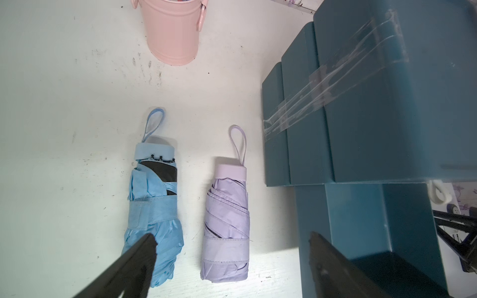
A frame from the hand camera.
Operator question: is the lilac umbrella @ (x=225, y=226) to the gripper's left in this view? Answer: Yes.
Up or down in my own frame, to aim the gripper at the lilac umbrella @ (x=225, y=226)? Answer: Down.
